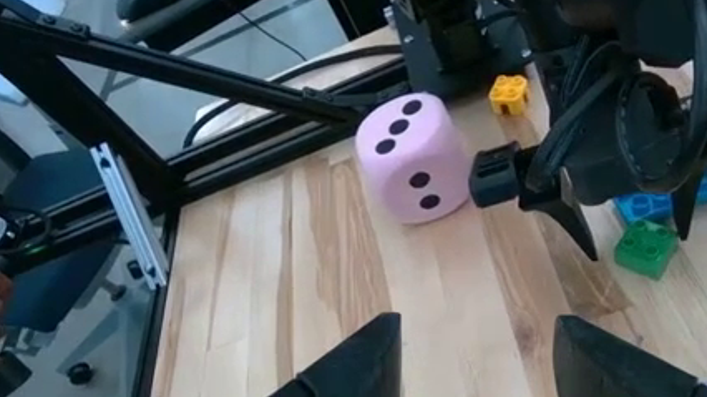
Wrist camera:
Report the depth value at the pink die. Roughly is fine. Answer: 415 mm.
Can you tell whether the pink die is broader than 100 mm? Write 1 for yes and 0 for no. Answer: 0
